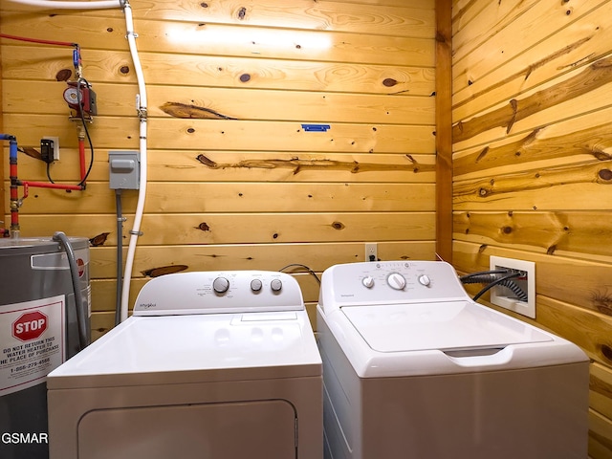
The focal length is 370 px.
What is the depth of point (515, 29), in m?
1.512
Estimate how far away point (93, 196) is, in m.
1.774
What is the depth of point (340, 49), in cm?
190.5
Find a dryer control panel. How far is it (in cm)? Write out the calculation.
Location: (218, 294)
Opposite edges: (136, 299), (300, 290)
Span in pixels = √((300 - 136)² + (299 - 290)²) = 164 px
Physical span ≈ 67.8 cm
Depth = focal length · physical span / span in pixels = 370 · 67.8 / 164 = 153.0 cm
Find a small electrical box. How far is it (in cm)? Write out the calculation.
Location: (124, 169)
Opposite edges: (122, 151), (125, 188)
Span in pixels = √((125 - 122)² + (188 - 151)²) = 37 px
Physical span ≈ 17.5 cm
Depth = focal length · physical span / span in pixels = 370 · 17.5 / 37 = 175.0 cm
